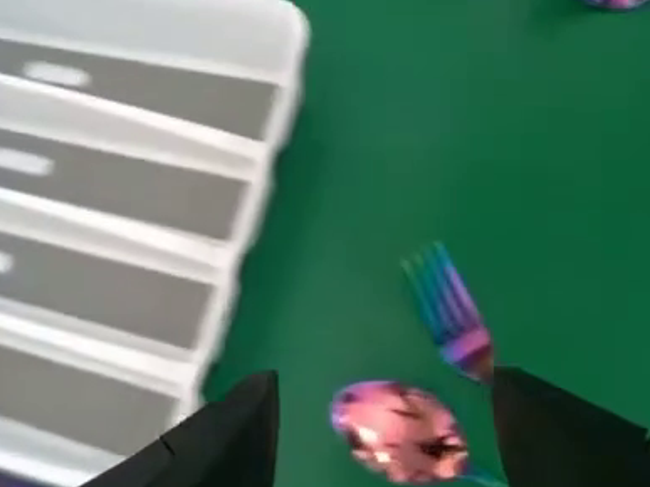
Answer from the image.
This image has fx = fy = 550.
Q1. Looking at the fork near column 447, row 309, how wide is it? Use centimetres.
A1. 2.7 centimetres

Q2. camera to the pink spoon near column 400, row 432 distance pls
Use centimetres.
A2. 24.5 centimetres

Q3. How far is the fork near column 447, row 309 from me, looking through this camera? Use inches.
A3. 10.8 inches

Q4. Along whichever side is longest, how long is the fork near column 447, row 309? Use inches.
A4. 2.8 inches

